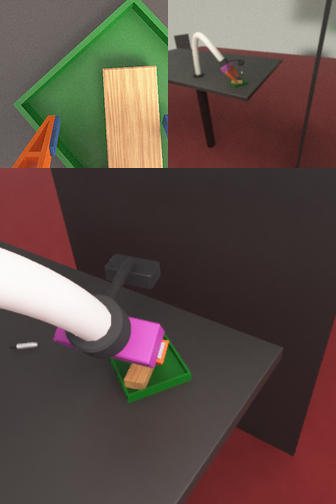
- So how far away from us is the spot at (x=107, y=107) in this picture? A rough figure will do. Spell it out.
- Five inches
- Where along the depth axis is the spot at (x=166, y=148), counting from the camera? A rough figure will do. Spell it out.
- Six inches
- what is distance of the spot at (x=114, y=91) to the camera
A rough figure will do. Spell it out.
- Five inches
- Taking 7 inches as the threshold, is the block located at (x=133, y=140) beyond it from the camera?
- No
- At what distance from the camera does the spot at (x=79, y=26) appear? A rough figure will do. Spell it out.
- Six inches
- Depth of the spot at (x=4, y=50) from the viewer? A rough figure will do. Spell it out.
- Six inches
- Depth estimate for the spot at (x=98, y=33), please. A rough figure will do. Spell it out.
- Five inches
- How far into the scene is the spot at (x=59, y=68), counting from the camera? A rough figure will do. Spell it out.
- Five inches
